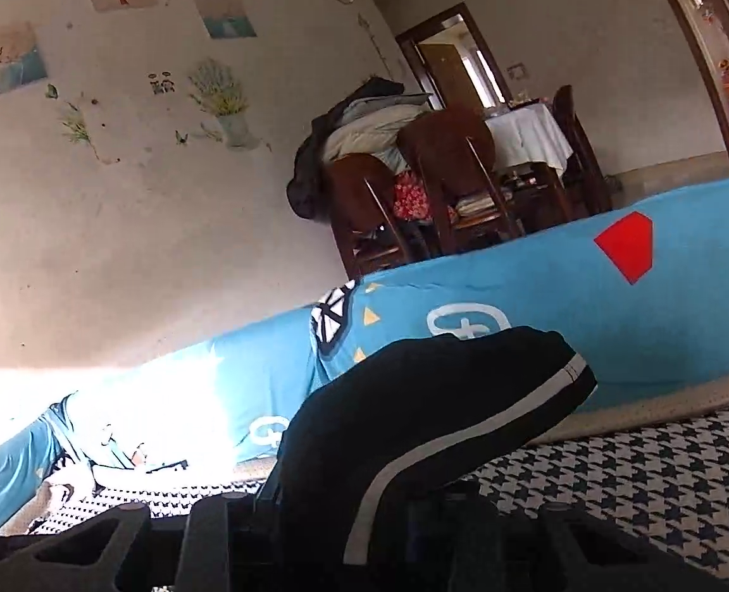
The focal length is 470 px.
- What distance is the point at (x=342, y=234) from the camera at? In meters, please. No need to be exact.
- approximately 1.98 m
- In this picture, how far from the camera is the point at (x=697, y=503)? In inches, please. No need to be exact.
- approximately 10 in
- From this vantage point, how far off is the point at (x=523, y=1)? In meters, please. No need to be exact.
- approximately 3.27 m
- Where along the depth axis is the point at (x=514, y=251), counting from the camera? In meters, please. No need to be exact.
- approximately 0.44 m
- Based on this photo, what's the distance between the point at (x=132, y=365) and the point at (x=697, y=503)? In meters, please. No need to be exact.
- approximately 1.41 m
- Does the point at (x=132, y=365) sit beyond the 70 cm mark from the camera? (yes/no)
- yes
